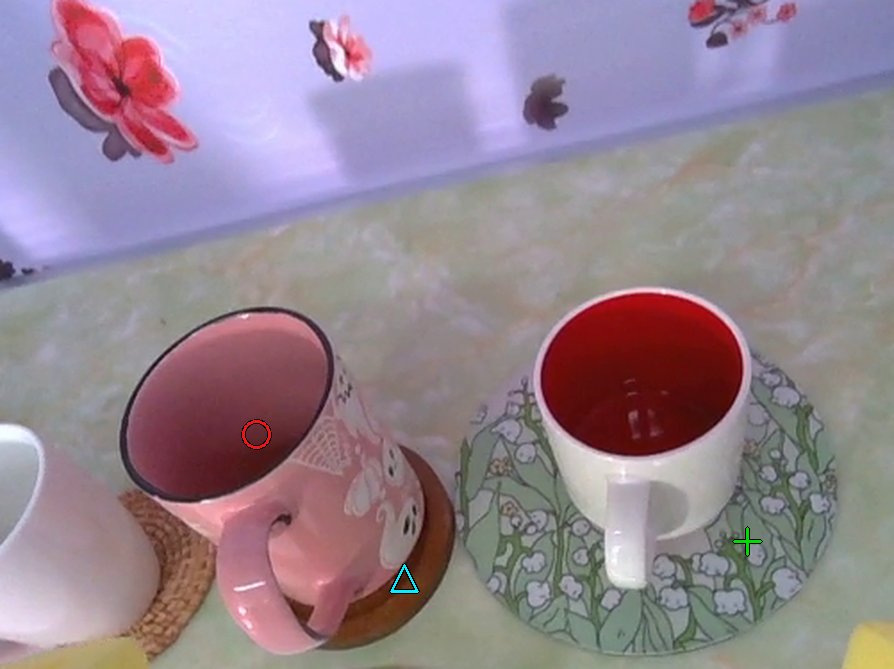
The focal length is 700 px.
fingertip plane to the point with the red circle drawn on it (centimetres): 20.3
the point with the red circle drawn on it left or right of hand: left
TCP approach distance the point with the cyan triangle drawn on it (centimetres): 18.9
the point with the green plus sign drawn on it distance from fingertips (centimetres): 24.5
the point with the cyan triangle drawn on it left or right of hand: left
